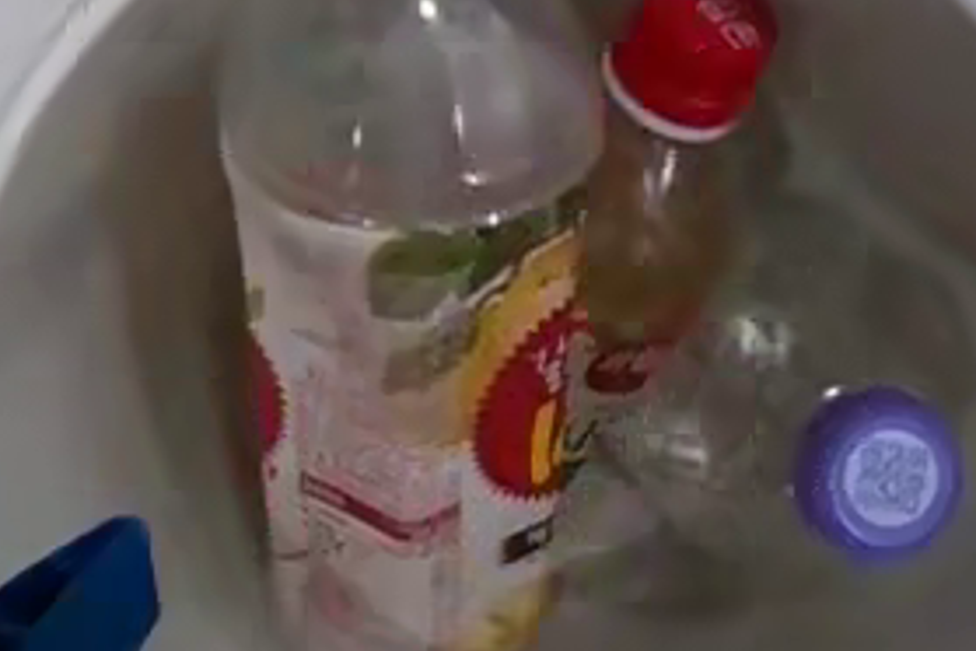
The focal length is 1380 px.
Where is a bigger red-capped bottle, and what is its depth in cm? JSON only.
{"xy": [386, 225], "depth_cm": 23.2}
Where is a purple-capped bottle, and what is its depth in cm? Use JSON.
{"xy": [823, 453], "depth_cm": 25.8}
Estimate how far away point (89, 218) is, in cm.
25.3
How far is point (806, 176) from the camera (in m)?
0.334
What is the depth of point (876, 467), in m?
0.258
